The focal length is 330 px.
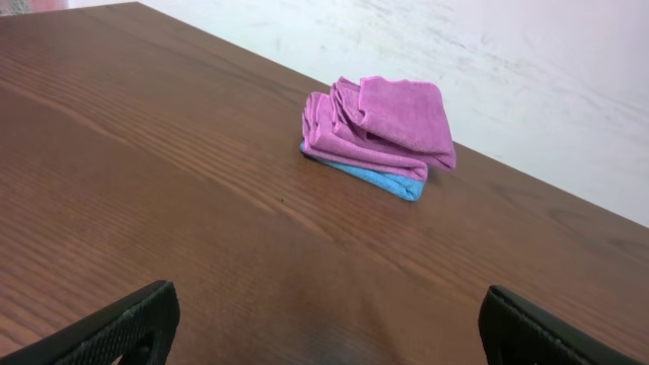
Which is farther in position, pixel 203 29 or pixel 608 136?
pixel 203 29

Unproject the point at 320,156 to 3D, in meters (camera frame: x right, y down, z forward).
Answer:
(-0.007, -0.032, 0.398)

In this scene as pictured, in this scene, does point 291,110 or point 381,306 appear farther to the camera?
point 291,110

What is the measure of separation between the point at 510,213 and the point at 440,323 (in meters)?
0.25

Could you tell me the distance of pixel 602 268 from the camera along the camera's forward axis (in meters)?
0.43

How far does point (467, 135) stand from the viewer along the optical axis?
601mm

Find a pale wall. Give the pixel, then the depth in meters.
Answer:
[527,70], 0.525 meters

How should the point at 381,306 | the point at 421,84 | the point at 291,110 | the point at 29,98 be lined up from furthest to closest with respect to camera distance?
the point at 291,110 → the point at 421,84 → the point at 29,98 → the point at 381,306

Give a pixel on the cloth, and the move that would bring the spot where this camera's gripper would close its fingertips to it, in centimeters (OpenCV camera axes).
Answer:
(380, 124), offset (5.9, -9.7, 25.9)

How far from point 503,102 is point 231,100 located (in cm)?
44.6

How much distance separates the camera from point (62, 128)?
321 millimetres

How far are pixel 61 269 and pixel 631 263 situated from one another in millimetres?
655

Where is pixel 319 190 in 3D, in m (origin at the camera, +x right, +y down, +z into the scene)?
(-0.008, 0.007, 0.371)

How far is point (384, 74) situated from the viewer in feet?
1.95

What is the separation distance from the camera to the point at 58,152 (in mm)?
297

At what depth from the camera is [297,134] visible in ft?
1.47

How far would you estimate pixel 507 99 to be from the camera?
55.5cm

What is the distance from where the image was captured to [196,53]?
545 mm

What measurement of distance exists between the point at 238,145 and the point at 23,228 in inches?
8.12
